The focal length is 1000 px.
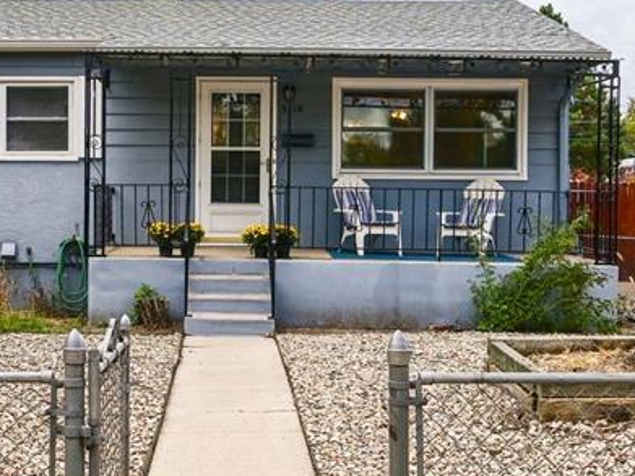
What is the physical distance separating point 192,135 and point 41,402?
6.94 meters

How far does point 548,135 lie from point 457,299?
10.5 ft

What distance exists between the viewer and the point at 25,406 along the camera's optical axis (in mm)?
6822

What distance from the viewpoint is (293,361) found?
9.30m

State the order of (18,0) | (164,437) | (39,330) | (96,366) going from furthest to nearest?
(18,0) > (39,330) > (164,437) > (96,366)

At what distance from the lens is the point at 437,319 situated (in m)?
11.7

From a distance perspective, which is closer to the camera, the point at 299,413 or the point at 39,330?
the point at 299,413

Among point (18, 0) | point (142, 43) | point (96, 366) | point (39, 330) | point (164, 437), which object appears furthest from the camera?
point (18, 0)

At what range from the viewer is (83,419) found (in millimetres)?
2988

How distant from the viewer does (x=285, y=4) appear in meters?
16.1

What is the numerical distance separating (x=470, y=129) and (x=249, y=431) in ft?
25.6

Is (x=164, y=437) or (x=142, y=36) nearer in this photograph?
(x=164, y=437)

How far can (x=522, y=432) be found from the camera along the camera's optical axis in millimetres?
6559

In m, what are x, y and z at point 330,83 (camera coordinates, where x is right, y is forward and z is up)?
(0.15, 13.44, 2.08)

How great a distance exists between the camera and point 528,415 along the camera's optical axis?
689cm

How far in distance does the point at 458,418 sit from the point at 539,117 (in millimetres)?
7442

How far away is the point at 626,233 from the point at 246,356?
10.1m

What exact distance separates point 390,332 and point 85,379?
8.60 meters

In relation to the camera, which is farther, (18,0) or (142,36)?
(18,0)

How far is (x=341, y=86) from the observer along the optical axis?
13.4 m

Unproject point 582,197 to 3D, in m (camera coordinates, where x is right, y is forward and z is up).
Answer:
(4.88, 19.20, 0.77)

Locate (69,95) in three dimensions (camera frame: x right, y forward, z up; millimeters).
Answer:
(-3279, 12852, 1885)

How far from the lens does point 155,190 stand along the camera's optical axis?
44.0 ft
